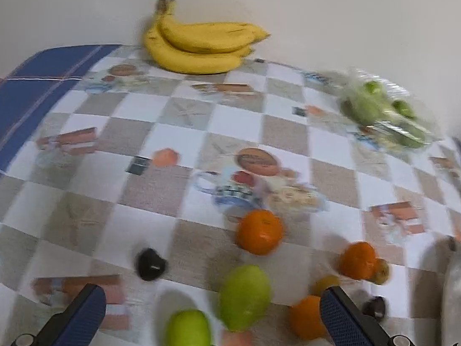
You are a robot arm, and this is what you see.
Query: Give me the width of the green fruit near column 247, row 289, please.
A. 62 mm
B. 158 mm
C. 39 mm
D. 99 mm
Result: C.
